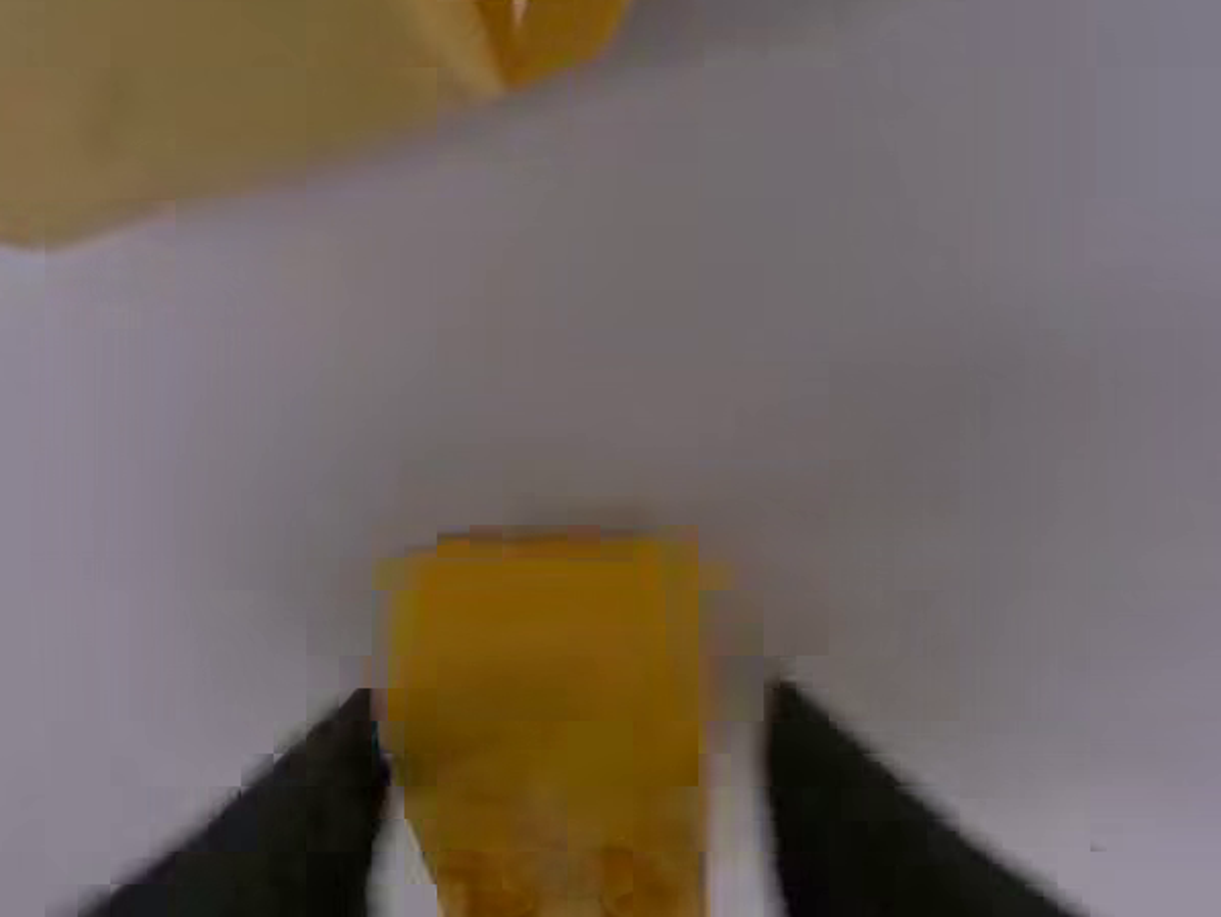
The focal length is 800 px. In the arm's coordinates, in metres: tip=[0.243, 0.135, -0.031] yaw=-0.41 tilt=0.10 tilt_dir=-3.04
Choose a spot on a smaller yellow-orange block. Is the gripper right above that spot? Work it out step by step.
Smaller yellow-orange block: at (552, 660)
Spot straight below the gripper: (576, 730)
Gap right in the picture ≈ -0.001 m
Gap up in the picture ≈ 0.022 m
Picture right, in the arm's axes = (cos(yaw), sin(yaw)) = (cos(-0.41), sin(-0.41)) = (0.917, -0.399)
Picture up, in the arm's axes = (-sin(yaw), cos(yaw)) = (0.399, 0.917)
Move = gap right · picture right + gap up · picture up = -0.001 · (0.917, -0.399) + 0.022 · (0.399, 0.917) = (0.008, 0.021) m
Goal = tip + move = (0.243, 0.135) + (0.008, 0.021) = (0.251, 0.156) m
Length of the move = √(0.008² + 0.021²) = 0.022 m
Lined up (within 0.02 m)? 0.022 ≥ 0.02, so no
